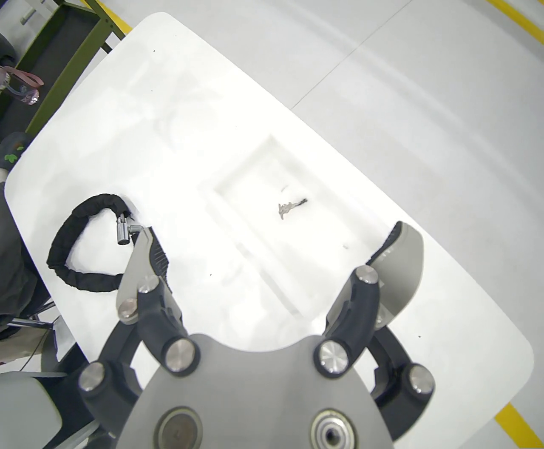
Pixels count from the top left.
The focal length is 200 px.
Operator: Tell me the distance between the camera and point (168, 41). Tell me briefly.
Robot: 0.414m, roughly.
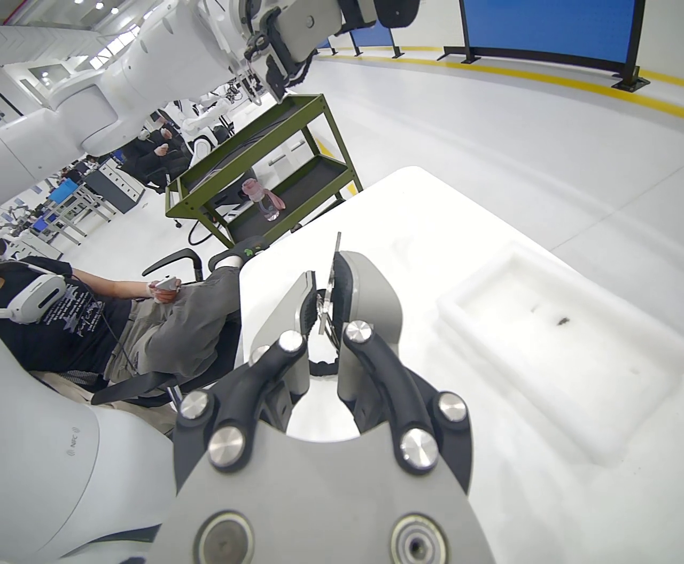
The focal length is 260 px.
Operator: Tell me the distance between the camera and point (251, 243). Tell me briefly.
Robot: 0.982m, roughly.
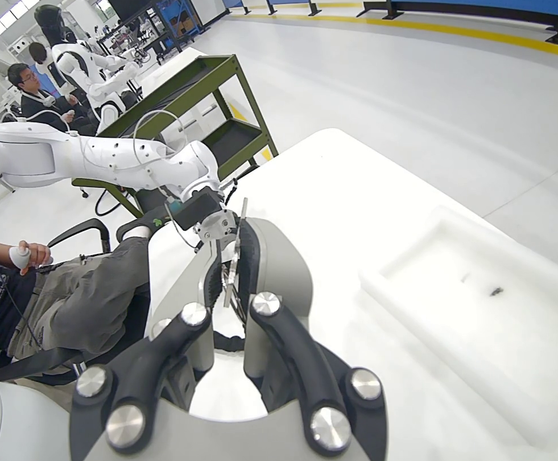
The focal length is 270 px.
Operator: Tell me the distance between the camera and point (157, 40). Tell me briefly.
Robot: 4.054m, roughly.
